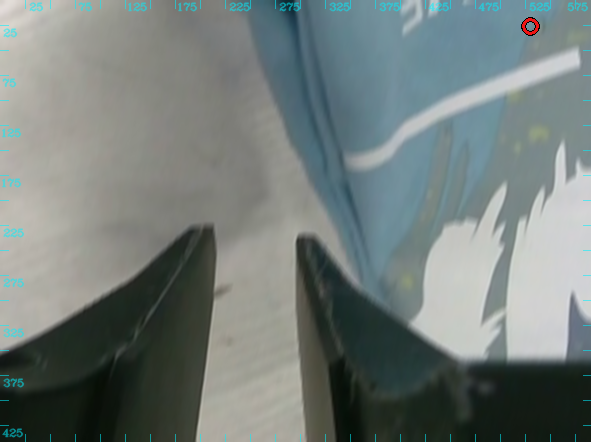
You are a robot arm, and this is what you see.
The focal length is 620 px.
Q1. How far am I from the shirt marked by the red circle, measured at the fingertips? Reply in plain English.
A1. 99 millimetres from the fingertips.

